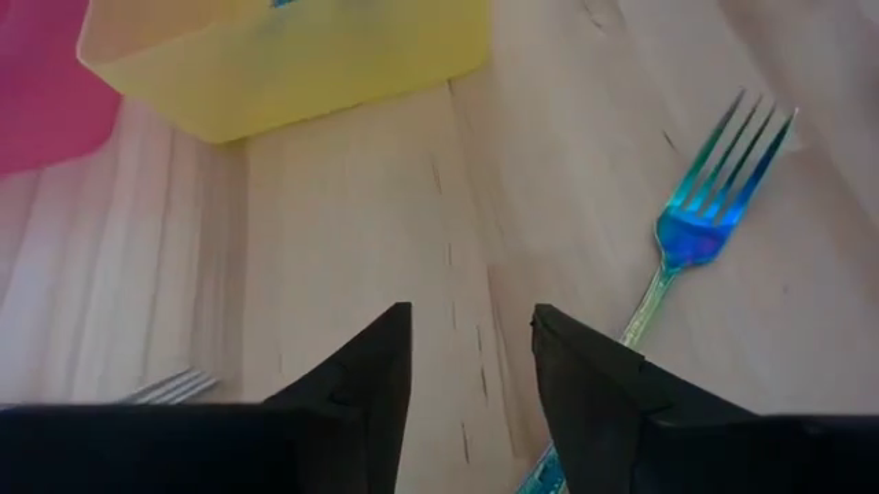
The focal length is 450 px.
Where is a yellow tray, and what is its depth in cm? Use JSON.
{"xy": [242, 67], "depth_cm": 20.1}
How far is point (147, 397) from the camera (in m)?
0.195
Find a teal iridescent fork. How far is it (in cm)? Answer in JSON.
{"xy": [703, 212], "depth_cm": 17.2}
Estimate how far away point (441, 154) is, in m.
0.212
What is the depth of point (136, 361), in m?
0.203
